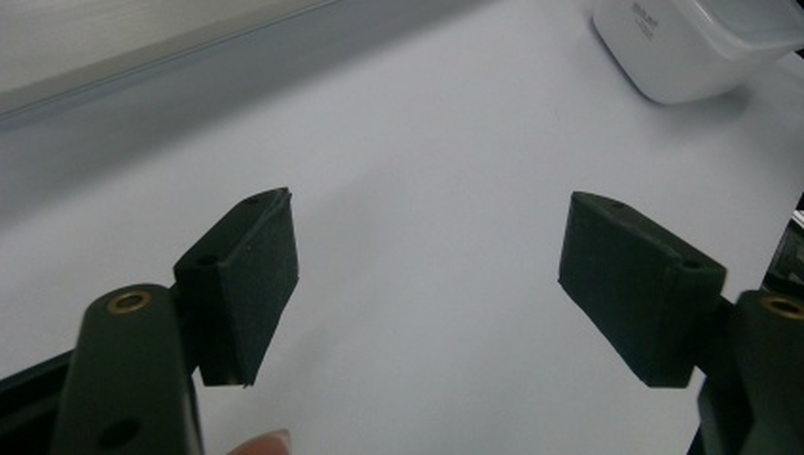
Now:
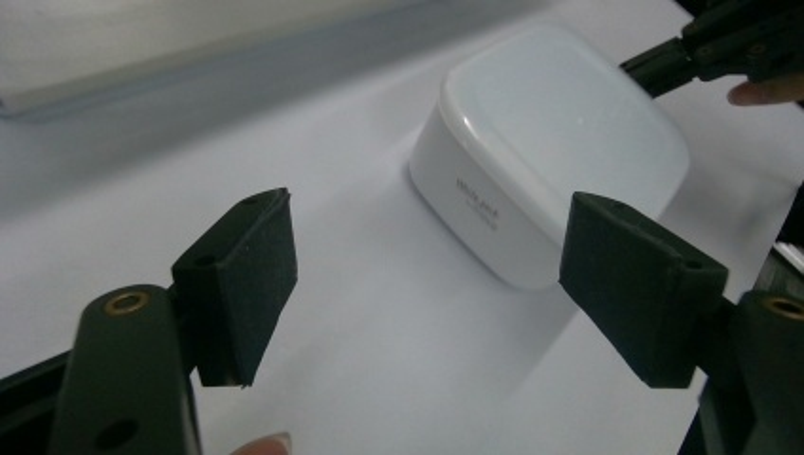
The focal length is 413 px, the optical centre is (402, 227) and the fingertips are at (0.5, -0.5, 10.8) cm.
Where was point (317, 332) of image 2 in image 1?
[319, 327]
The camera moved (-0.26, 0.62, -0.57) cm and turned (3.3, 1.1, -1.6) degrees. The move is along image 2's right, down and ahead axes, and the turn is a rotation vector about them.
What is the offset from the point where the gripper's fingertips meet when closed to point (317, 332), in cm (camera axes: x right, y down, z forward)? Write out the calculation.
In image 1: (319, 327)
Lens distortion: small
With the camera's turn undone = (319, 327) rotated by (-3.3, -1.1, 1.6) degrees = (306, 351)
Parallax in y = 351 - 332 = 19 px
Pixels from centre = 351 - 227 = 124 px
Depth = (focal length * move down - pixels from centre * move ahead) / parallax = (413 * 0.62 - 124 * (-0.57)) / 19 = (256.06 - (-70.68)) / 19 = 326.74 / 19 = 17.2 cm
Right of the camera = (x - centre x) * depth / focal length = (317 - 402) * 17.2 / 413 = -3.5 cm
Down from the camera = (y - centre y) * depth / focal length = (332 - 227) * 17.2 / 413 = 4.4 cm
From the fingertips = (right, down, depth) - fingertips = (-3.5, 4.4, 17.2) - (0.5, -0.5, 10.8) = (-4.0, 4.9, 6.4) cm
Between the fingers? no
